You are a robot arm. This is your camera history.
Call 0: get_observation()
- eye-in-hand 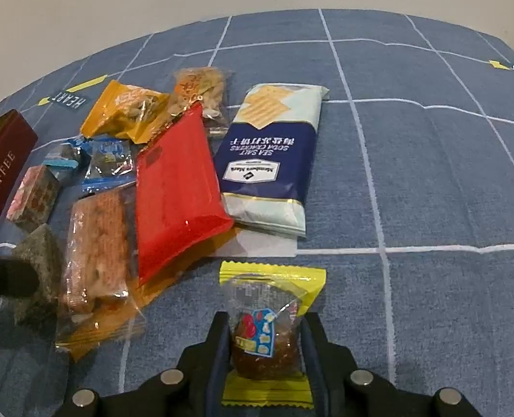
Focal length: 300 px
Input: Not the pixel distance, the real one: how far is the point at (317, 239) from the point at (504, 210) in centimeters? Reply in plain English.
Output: Roughly 12.3 cm in a straight line.
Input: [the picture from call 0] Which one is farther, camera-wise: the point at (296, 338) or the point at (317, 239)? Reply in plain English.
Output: The point at (317, 239) is further.
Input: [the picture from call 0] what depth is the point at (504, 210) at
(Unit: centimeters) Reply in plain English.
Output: 13.6 cm, roughly.
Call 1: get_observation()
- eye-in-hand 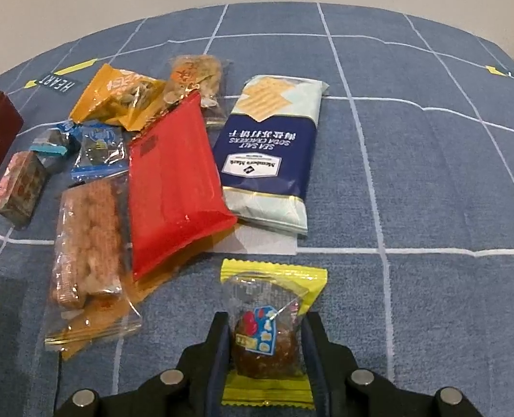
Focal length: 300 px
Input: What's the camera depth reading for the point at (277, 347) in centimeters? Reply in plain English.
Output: Somewhere near 9.4 cm.
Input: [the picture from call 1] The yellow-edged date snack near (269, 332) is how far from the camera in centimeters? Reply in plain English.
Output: Somewhere near 9.7 cm.
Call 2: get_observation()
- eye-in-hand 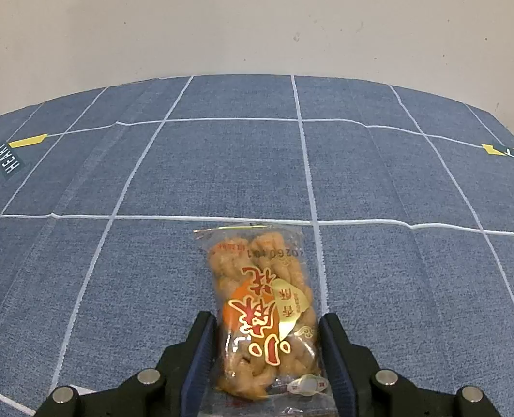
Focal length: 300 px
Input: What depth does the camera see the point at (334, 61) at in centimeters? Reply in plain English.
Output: The depth is 32.9 cm.
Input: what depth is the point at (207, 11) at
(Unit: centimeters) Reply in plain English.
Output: Roughly 29.5 cm from the viewpoint.
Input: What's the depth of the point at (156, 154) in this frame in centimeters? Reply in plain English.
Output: Maybe 22.2 cm.
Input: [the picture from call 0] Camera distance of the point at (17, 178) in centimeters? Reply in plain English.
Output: About 24.2 cm from the camera.
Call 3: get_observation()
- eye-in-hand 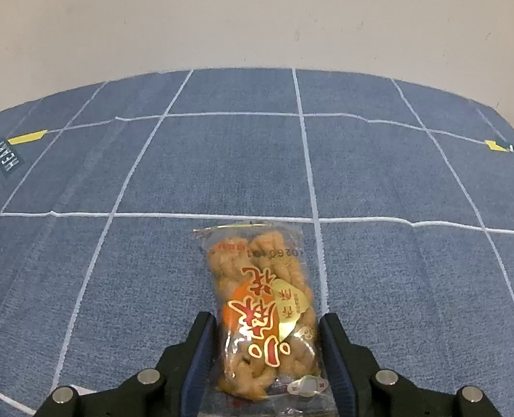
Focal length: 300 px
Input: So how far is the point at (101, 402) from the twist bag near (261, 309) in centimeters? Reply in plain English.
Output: About 6.5 cm.
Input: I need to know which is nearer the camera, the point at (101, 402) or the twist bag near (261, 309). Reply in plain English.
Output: The closer one is the point at (101, 402).
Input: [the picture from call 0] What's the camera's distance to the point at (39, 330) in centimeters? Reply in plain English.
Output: Around 13.6 cm.
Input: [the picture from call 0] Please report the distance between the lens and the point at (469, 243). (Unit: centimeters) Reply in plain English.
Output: It's roughly 12.9 cm from the lens.
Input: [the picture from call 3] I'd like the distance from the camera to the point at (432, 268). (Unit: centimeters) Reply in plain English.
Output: The camera is 14.0 cm from the point at (432, 268).
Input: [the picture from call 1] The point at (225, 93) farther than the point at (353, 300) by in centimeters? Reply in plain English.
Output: Estimated 9.5 cm.
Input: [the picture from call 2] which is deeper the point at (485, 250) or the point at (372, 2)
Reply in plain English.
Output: I think the point at (372, 2).
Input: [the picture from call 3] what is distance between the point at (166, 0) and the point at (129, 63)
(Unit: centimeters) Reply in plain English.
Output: Straight line: 9.9 cm.
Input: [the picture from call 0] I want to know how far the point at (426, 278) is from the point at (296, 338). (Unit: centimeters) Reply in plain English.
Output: About 7.3 cm, straight-line.
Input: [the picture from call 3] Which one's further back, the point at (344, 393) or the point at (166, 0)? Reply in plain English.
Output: The point at (166, 0) is the more distant one.
